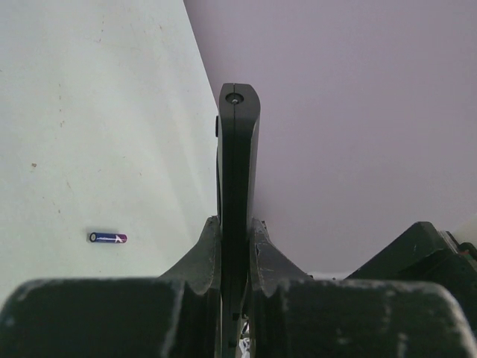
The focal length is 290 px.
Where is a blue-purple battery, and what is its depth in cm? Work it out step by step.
Pixel: (95, 236)
Edges: (89, 236), (127, 238)
Span in the image = √((127 − 89)² + (238 − 236)²) = 38 px
Actual span ≈ 4.2 cm
Depth = focal length × actual span / span in the image = 290 × 4.2 / 38 = 32.1 cm
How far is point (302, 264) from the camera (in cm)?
84.1
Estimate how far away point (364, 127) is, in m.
0.708
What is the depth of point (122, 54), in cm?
42.2
